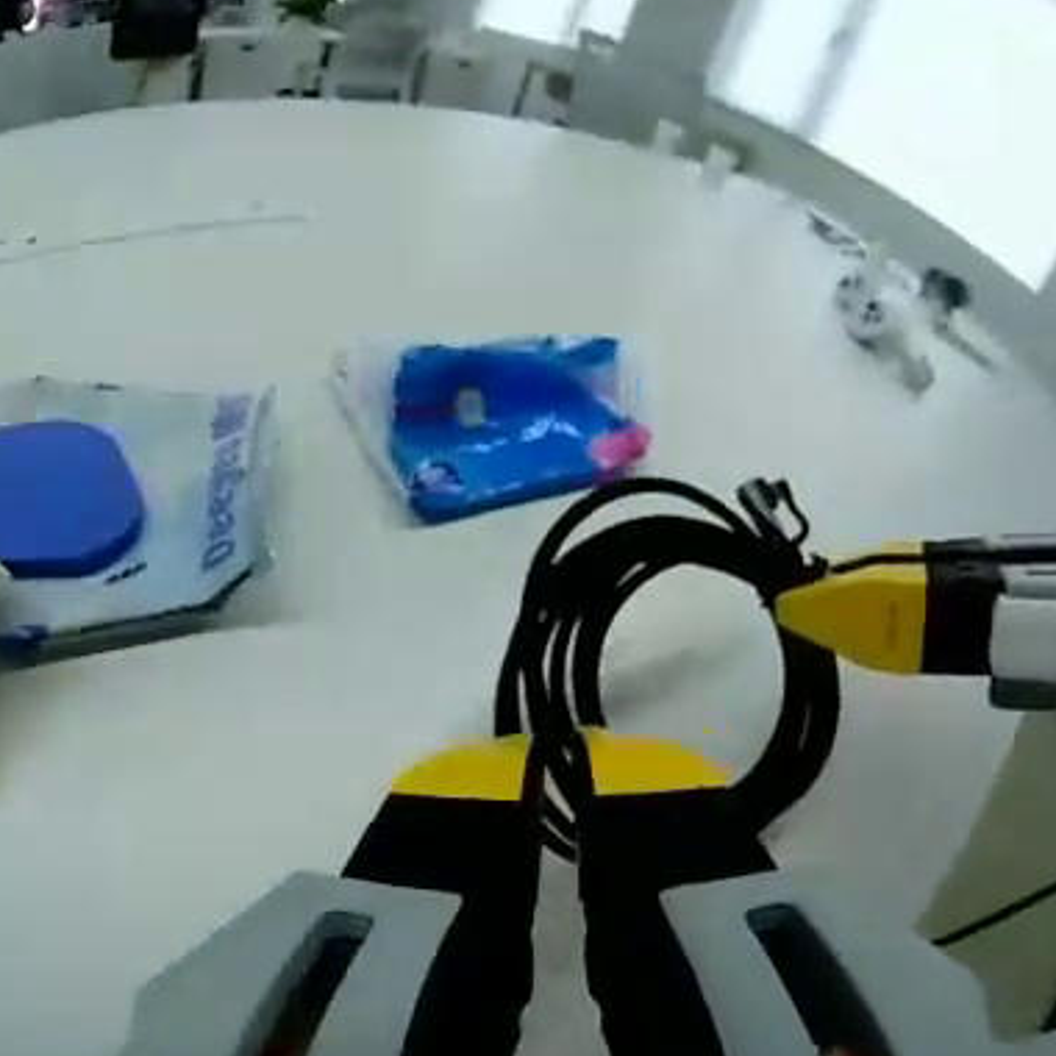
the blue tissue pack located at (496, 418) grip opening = 8 centimeters
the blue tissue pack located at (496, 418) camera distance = 27 centimeters
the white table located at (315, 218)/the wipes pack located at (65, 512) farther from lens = the white table
